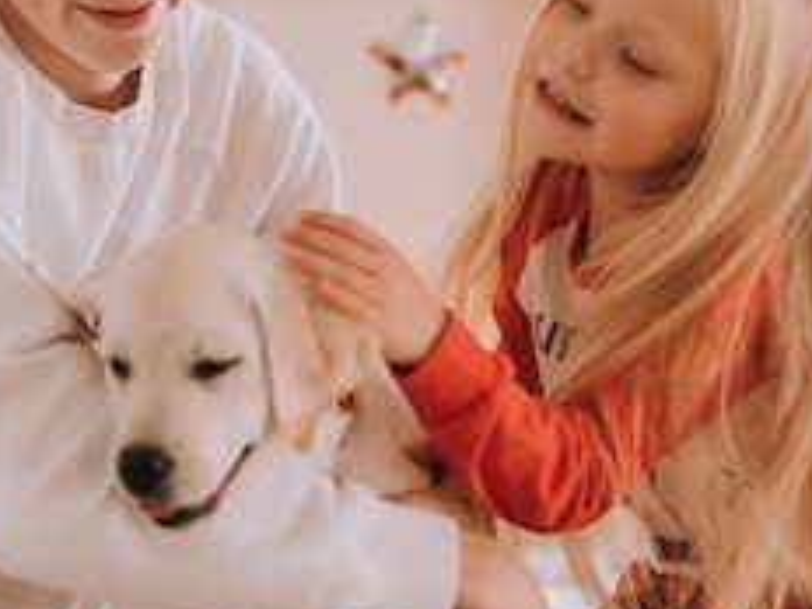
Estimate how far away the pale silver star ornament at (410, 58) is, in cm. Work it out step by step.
Edge pixels: (369, 54), (464, 54)
True size ≈ 12.7 cm
Size in the image = 464 - 369 = 95 px
Focal length ≈ 2790 px
Depth = focal length * true size / size in the image = 2790 * 12.7 / 95 = 373.0 cm
